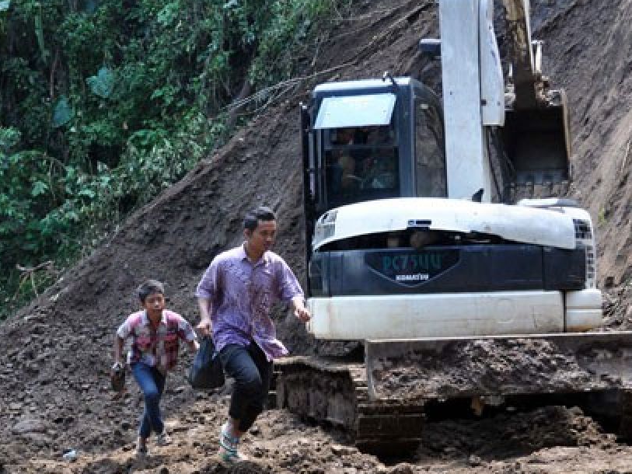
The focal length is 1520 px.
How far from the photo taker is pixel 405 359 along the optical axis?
10.1m

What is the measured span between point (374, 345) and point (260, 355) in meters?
0.77

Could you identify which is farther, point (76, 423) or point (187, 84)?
point (187, 84)

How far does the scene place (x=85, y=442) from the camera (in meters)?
16.0

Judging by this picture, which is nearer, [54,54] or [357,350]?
[357,350]

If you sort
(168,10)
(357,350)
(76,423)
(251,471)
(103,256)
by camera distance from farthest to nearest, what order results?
(168,10)
(103,256)
(76,423)
(357,350)
(251,471)

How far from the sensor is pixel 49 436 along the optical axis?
54.2 feet

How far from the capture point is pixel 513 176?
14339 mm

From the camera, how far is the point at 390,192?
12104 mm

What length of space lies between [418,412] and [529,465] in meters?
0.95

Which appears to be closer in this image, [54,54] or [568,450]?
[568,450]

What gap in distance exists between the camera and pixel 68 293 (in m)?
20.0

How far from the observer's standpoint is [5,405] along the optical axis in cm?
1783

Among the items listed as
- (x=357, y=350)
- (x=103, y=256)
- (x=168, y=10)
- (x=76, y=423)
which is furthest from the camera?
(x=168, y=10)

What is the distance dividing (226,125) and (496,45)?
11.4 metres

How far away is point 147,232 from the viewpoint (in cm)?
2080

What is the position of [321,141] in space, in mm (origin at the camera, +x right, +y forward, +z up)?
(44, 12236, 775)

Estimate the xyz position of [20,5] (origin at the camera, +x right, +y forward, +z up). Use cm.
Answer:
(-509, 2628, 400)

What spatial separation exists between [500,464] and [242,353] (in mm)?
1844

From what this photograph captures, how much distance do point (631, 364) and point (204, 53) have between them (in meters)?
15.7

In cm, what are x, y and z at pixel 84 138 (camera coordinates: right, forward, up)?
(-384, 2526, 163)

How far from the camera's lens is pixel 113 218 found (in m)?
22.8

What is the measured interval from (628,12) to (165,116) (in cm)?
877
